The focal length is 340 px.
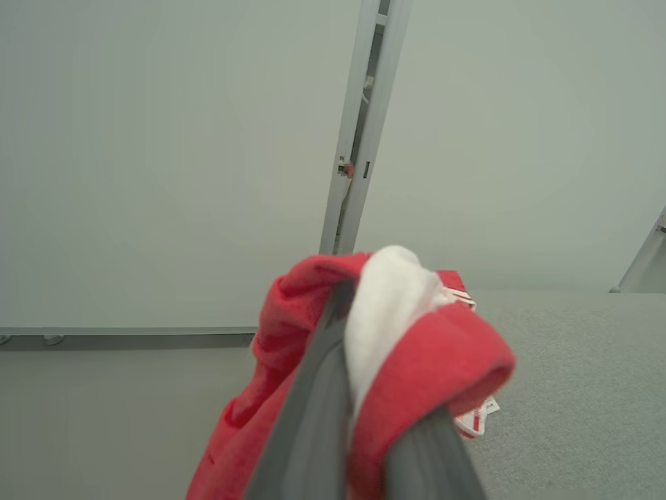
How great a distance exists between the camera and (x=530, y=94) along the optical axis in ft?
2.269

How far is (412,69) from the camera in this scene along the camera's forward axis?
2.061 ft

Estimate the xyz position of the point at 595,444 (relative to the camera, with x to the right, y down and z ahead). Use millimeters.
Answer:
(253, 188, 304)

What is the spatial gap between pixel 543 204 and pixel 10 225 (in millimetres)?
1129

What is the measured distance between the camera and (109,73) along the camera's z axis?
0.536 meters

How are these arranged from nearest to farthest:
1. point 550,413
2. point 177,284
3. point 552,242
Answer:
1. point 550,413
2. point 177,284
3. point 552,242

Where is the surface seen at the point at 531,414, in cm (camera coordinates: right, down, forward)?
(20.1, 16.7, 32.9)

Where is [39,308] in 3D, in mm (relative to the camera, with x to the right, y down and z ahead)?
(-578, 116, 680)

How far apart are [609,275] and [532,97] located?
2.241 feet

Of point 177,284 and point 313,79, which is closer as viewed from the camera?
point 313,79

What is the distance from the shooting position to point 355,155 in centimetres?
69.7

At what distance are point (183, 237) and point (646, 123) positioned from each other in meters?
1.130

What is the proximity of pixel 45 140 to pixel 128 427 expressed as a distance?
0.507 m

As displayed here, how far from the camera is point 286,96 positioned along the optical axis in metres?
0.609

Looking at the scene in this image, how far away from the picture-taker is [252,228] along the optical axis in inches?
27.69

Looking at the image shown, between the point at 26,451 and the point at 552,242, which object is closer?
the point at 26,451

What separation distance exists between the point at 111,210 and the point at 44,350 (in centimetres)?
36.2

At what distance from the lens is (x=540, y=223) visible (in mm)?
856

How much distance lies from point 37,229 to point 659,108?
1.387 metres

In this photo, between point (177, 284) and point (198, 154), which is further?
point (177, 284)

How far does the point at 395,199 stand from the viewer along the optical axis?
0.744m

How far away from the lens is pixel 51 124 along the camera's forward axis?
1.798 feet

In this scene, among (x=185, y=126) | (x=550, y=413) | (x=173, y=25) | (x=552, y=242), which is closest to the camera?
(x=550, y=413)
